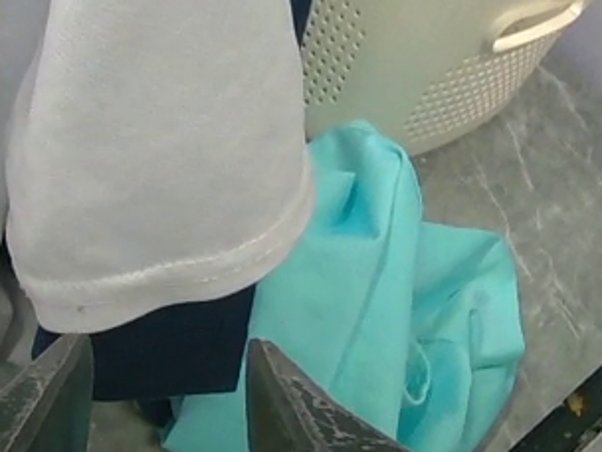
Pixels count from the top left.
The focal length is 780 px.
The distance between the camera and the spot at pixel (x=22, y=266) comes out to 0.223 m.
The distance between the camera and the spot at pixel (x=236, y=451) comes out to 0.413 m.
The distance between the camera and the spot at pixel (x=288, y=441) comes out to 0.107 m.
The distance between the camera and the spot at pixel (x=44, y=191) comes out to 0.204 m.
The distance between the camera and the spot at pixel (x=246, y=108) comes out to 0.196 m.
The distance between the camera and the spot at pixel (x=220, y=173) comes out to 0.202 m.
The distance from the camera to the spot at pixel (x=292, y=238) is 0.226 m.
